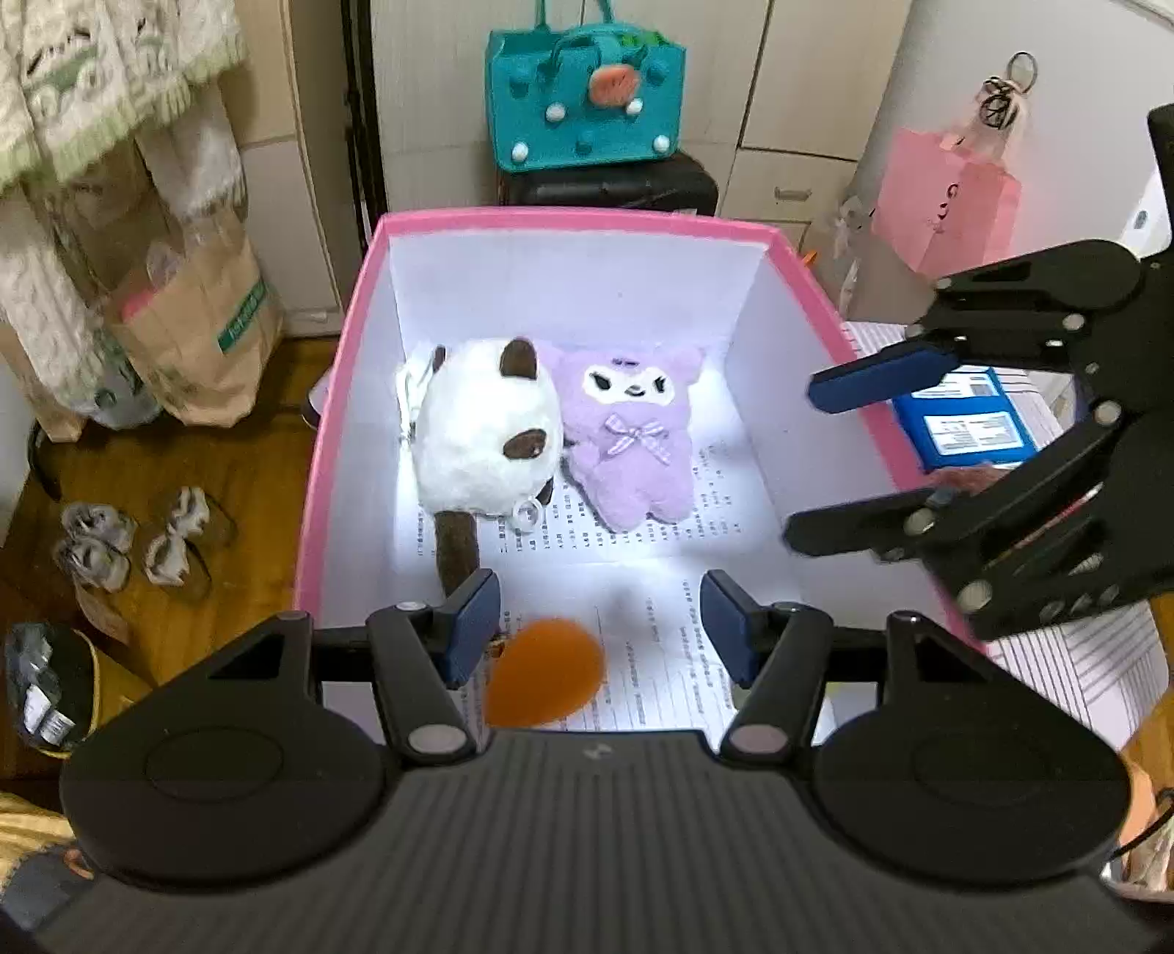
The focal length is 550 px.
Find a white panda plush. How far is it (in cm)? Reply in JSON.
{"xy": [486, 445], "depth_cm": 22.7}
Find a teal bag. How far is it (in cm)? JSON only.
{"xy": [593, 94], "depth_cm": 67.1}
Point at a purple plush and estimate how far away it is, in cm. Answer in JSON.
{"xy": [625, 402], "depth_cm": 27.6}
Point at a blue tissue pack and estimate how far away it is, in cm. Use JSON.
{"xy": [960, 422], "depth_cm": 31.8}
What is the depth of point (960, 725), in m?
0.054
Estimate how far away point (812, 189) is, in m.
1.125
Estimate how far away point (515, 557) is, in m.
0.260
